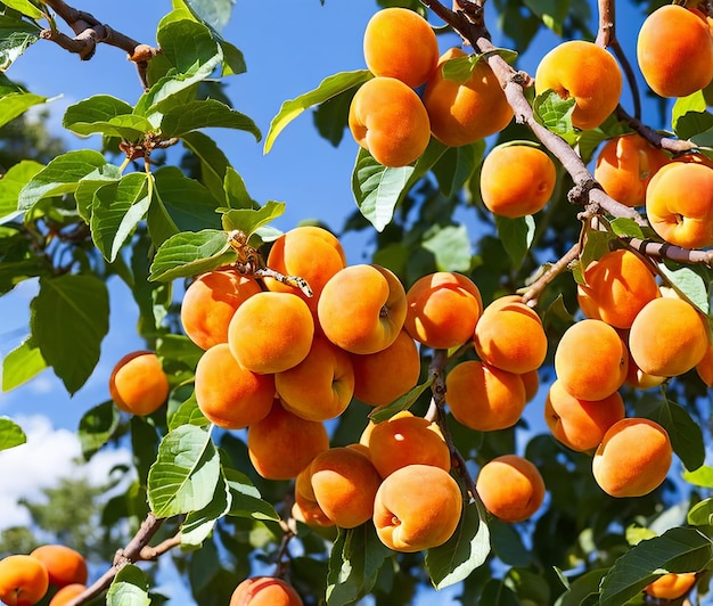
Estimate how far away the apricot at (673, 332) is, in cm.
109.7
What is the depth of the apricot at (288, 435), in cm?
114.0
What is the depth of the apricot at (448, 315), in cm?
116.0
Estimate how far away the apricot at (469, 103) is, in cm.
119.4
